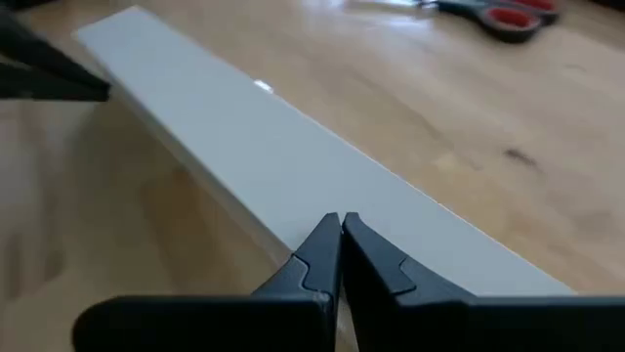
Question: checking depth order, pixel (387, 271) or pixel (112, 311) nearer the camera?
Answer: Pixel (112, 311)

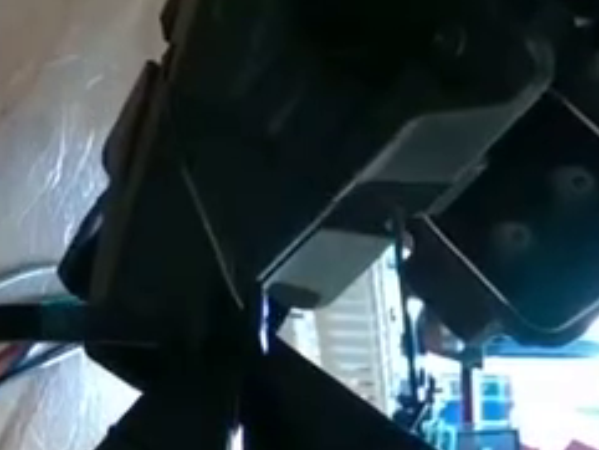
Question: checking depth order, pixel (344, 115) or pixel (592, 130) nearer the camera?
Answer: Pixel (344, 115)

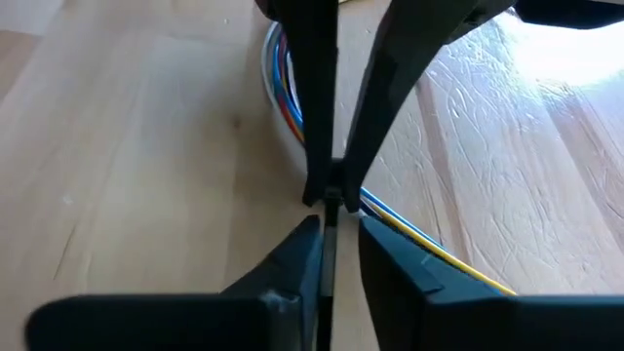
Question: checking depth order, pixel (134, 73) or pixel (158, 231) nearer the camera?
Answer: Pixel (158, 231)

